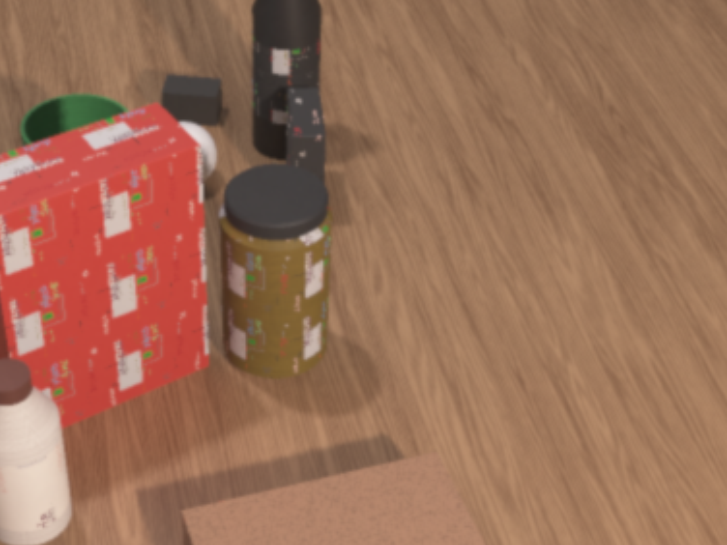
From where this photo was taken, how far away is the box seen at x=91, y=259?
Around 98.1 cm
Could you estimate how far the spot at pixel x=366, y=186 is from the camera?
Around 129.9 cm
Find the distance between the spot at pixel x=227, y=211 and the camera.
Around 102.8 cm
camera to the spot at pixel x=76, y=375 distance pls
Around 103.5 cm
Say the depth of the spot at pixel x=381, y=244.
Around 123.7 cm
